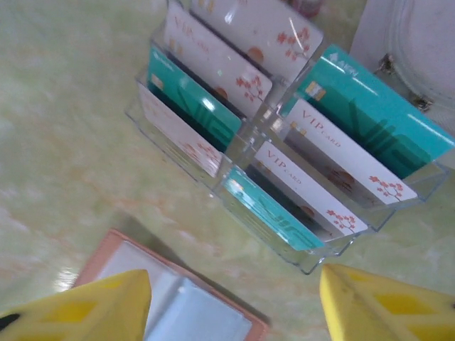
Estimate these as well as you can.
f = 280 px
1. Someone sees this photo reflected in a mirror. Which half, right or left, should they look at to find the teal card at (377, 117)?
Left.
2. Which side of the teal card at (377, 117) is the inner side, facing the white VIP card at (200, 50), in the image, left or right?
Left.
